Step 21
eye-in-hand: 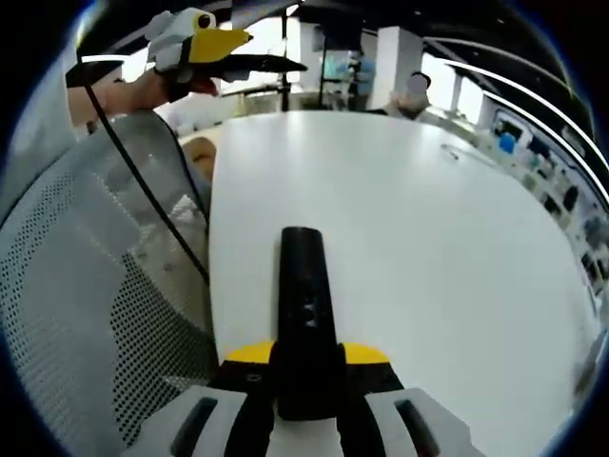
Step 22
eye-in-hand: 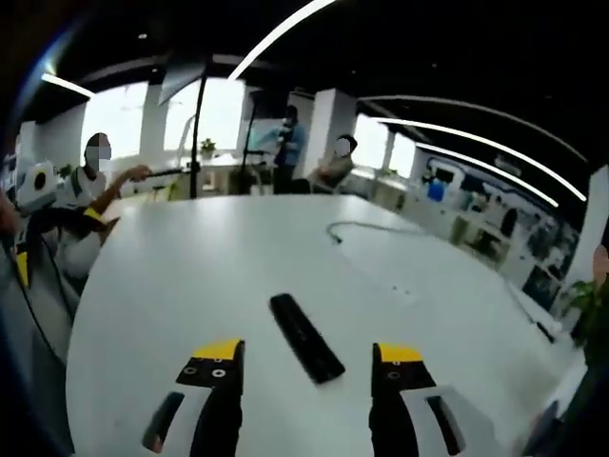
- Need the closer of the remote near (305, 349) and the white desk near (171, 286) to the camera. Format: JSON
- {"result": "remote"}
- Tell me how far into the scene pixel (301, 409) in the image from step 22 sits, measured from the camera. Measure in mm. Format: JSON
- {"result_mm": 155}
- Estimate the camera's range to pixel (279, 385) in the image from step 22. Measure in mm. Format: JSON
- {"result_mm": 179}
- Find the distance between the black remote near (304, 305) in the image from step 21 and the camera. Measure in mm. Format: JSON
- {"result_mm": 115}
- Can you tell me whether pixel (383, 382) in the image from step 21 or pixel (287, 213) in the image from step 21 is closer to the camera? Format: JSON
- {"result": "pixel (383, 382) in the image from step 21"}
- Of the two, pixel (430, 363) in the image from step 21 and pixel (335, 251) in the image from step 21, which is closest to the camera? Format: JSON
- {"result": "pixel (430, 363) in the image from step 21"}
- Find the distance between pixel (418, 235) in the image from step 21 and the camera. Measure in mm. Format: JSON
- {"result_mm": 194}
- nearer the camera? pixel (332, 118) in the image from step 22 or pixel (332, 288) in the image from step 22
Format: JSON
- {"result": "pixel (332, 288) in the image from step 22"}
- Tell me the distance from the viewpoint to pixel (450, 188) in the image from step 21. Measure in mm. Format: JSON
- {"result_mm": 282}
